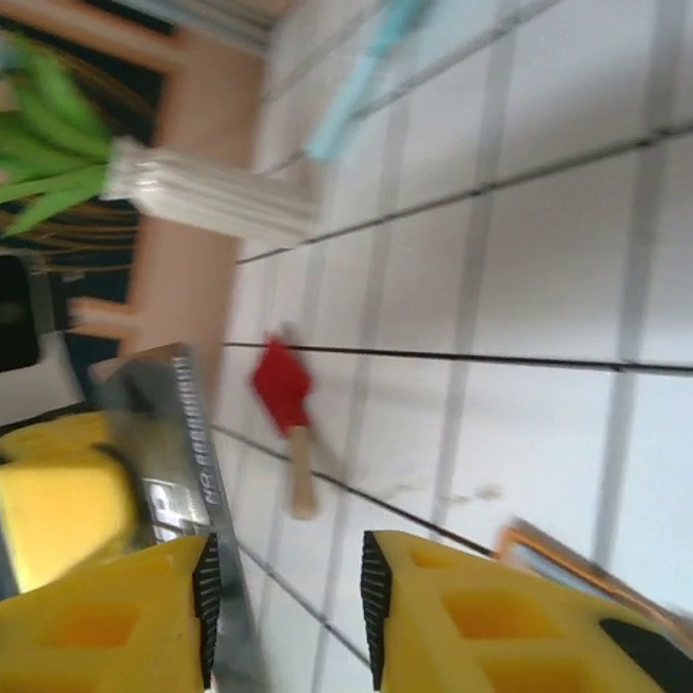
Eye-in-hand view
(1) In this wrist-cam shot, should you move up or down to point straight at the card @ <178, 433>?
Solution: up
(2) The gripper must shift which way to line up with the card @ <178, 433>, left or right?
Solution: left
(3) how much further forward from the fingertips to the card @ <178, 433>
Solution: 0.8 in
